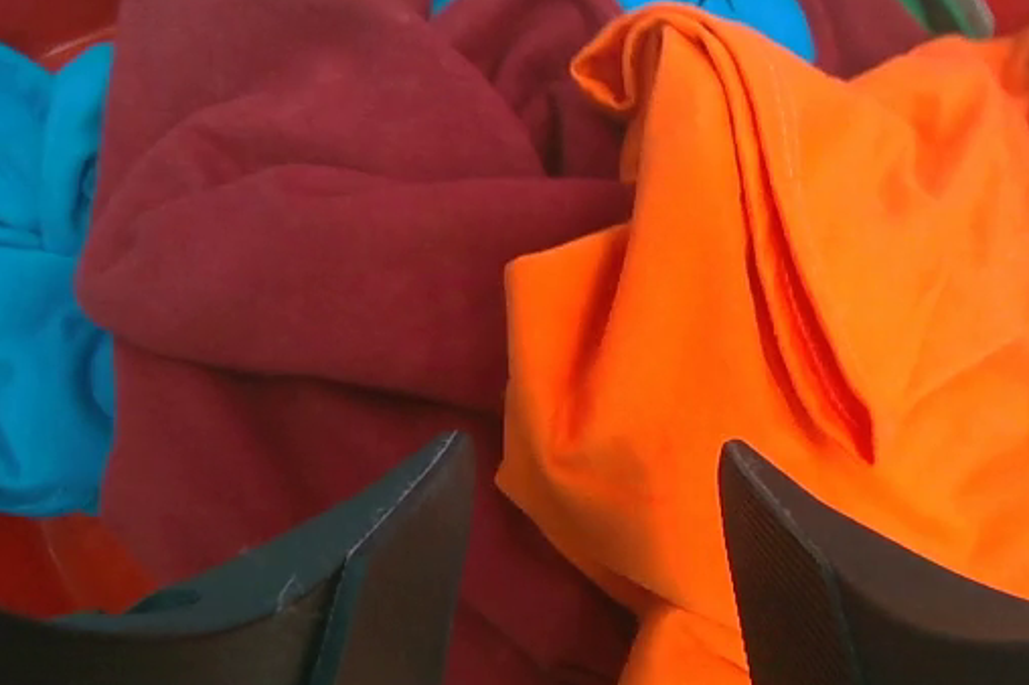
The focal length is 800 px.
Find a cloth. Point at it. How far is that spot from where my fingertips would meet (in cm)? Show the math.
Where the fingertips would meet: at (588, 458), depth ≈ 14.9 cm
Cloth: at (37, 363), depth ≈ 24.3 cm
Forward = object depth - fingertip depth = 24.3 - 14.9 = 9.4 cm
Right of the fingertips ≈ -17.1 cm
Down from the fingertips ≈ -1.8 cm
Straight-line distance = √(forward² + right² + down²) = √(9.4² + (-17.1)² + (-1.8)²) = 19.6 cm
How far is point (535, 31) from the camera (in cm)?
20.5
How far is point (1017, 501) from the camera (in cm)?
24.5
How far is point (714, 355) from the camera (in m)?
0.174
